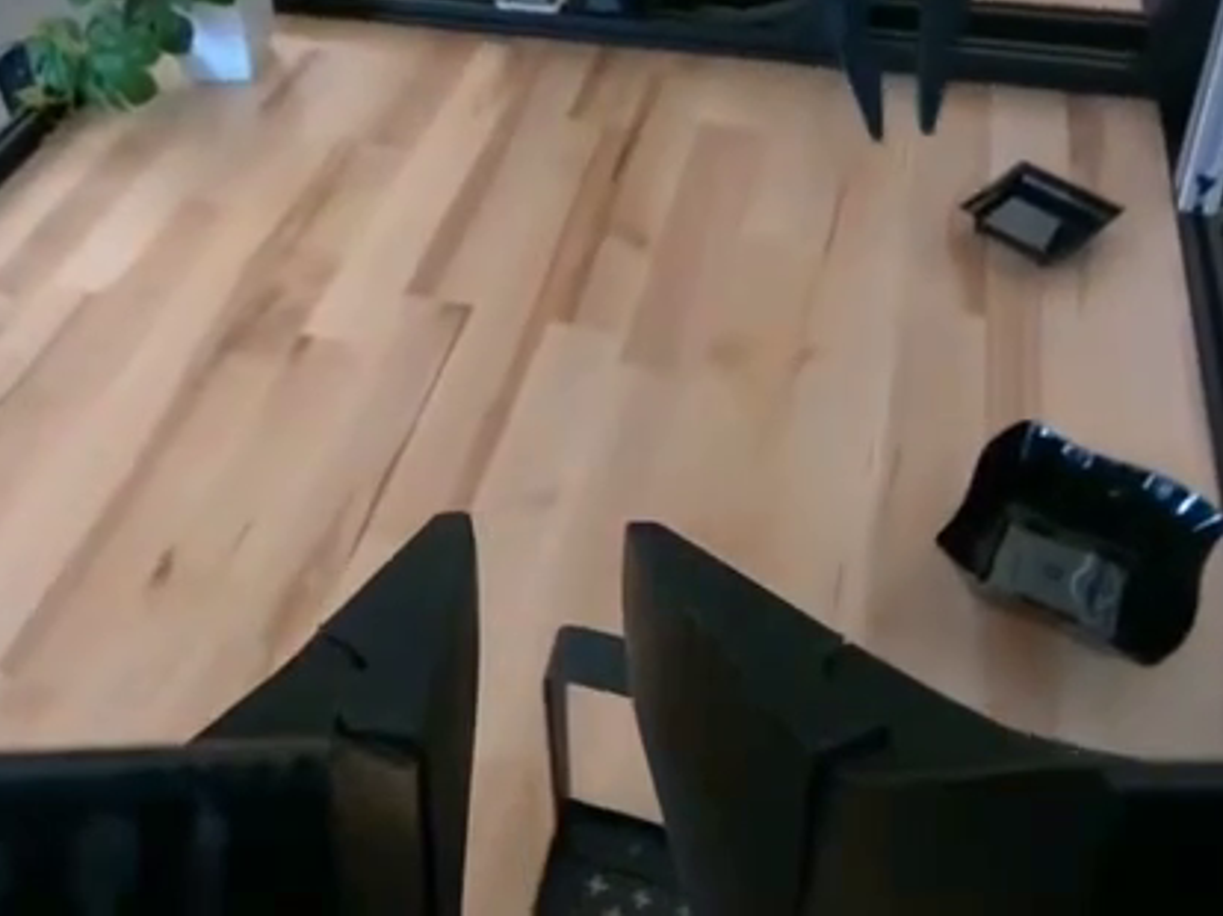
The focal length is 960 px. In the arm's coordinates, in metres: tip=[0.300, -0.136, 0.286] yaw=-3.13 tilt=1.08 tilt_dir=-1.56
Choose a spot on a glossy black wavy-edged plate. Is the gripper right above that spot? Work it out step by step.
Glossy black wavy-edged plate: pixel (1076, 533)
Spot straight below the gripper: below the picture
Error right in the picture ≈ 0.250 m
Error up in the picture ≈ 0.169 m
Picture right, in the arm's axes = (cos(yaw), sin(yaw)) = (cos(-3.13), sin(-3.13)) = (-1.000, -0.012)
Picture up, in the arm's axes = (-sin(yaw), cos(yaw)) = (0.012, -1.000)
Move = error right * picture right + error up * picture up = 0.250 * (-1.000, -0.012) + 0.169 * (0.012, -1.000) = (-0.248, -0.172) m
Goal = tip + move = (0.300, -0.136) + (-0.248, -0.172) = (0.052, -0.308) m
Length of the move = sqrt((-0.248)^2 + (-0.172)^2) = 0.302 m
Lined up (within 0.02 m)? 0.302 >= 0.02, so no
